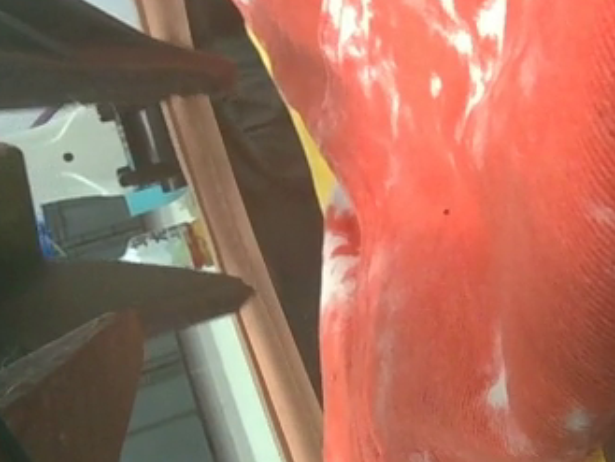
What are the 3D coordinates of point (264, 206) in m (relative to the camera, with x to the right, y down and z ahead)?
(-0.019, -0.012, 0.389)

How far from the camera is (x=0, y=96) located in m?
0.18

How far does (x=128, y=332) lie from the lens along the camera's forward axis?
0.15 m

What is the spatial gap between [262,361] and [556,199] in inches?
10.64

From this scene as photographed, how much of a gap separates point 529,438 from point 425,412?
3.1cm

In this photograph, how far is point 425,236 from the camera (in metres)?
0.15

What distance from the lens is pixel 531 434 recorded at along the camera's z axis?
11.6 centimetres

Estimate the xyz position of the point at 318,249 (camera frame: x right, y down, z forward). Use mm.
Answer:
(6, 8, 370)

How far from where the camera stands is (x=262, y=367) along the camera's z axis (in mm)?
348

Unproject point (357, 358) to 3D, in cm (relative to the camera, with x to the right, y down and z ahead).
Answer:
(1.1, 2.7, 17.2)

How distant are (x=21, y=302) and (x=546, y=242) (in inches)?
7.08

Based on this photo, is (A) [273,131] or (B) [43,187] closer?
(A) [273,131]

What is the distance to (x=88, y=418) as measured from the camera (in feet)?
0.41

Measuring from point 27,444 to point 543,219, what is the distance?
0.07m

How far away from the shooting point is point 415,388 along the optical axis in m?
0.15

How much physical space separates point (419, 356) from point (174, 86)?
9.0 cm

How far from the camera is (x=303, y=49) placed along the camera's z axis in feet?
0.76

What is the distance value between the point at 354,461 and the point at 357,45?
94 mm

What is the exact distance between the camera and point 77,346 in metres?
0.12
